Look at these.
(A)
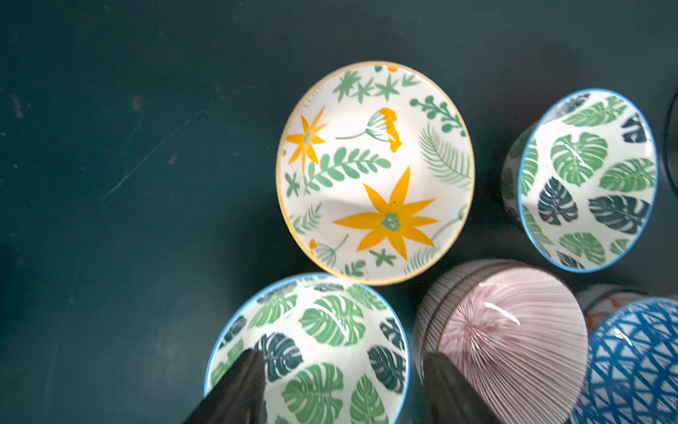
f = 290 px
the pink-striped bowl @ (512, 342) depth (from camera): 22.0cm
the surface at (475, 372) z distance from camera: 22.0cm
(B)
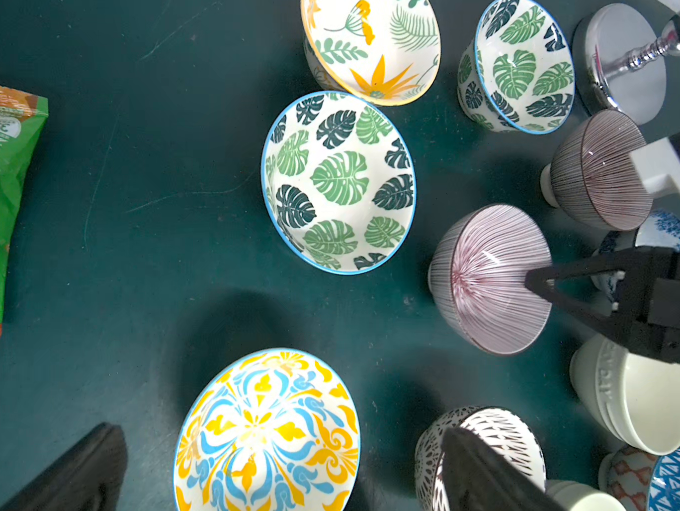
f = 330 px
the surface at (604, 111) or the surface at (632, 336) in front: The surface at (632, 336)
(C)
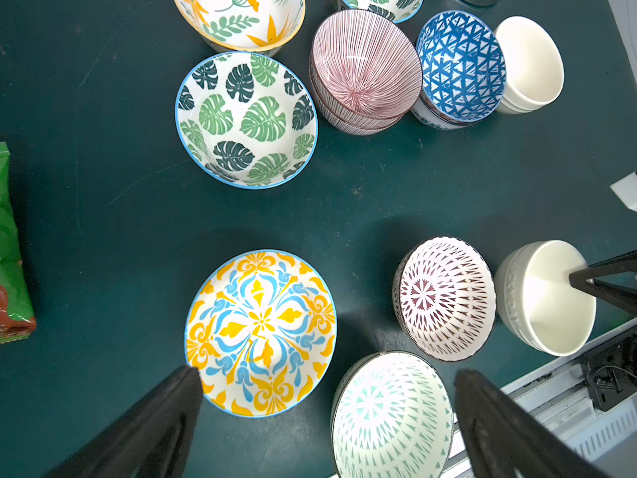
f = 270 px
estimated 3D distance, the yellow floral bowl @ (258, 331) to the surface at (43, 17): 34.1cm
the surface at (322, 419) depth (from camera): 27.2cm
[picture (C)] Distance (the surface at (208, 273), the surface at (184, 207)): 6.4cm
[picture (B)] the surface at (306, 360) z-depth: 21.5cm
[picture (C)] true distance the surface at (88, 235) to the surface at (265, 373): 19.3cm
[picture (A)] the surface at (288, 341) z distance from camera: 21.3cm
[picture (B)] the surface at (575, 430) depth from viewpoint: 41.1cm
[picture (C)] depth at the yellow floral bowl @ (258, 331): 25.7cm
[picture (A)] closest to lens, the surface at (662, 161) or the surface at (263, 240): The surface at (263, 240)
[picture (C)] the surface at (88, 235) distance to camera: 24.4cm
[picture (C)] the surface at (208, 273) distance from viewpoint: 26.3cm
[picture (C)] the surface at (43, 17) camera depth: 25.4cm
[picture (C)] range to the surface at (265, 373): 24.3cm
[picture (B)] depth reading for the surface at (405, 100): 26.5cm
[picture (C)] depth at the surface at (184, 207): 26.4cm
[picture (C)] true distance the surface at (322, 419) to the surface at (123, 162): 30.1cm
